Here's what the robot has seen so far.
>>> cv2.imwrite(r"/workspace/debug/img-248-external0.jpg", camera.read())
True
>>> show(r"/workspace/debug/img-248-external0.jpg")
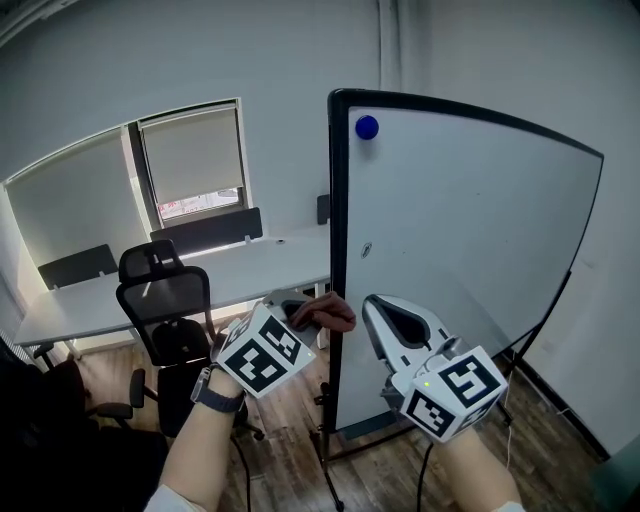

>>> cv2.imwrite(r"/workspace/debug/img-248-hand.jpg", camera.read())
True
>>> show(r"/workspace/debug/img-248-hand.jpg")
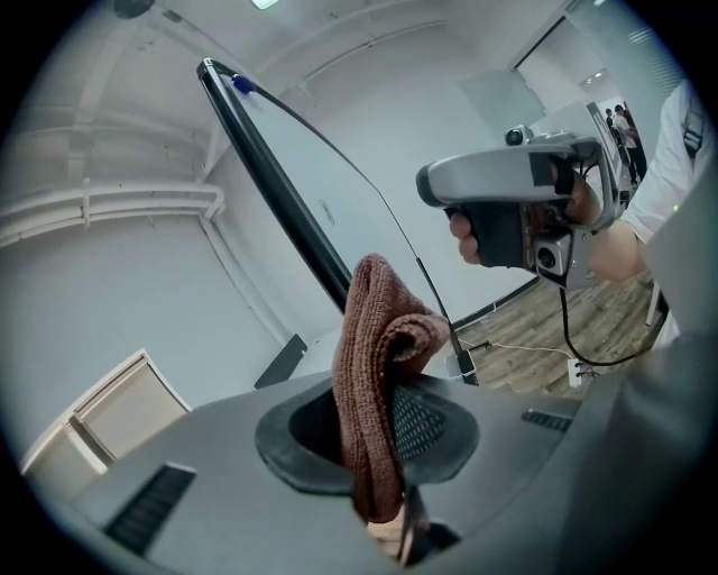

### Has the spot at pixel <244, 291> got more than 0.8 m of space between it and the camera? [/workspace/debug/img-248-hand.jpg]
Yep.

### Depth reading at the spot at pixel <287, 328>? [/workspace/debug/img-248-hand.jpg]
About 1.92 m from the camera.

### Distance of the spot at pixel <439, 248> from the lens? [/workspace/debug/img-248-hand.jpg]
The camera is 1.59 m from the spot at pixel <439, 248>.

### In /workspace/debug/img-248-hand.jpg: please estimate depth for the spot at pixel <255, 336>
Roughly 1.56 m.

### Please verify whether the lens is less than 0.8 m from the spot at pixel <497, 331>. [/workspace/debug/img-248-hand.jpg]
Nope.

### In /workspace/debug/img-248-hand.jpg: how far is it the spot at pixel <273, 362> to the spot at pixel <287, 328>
Looks like 0.53 m.

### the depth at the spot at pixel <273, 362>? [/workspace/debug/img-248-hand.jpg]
The camera is 1.44 m from the spot at pixel <273, 362>.

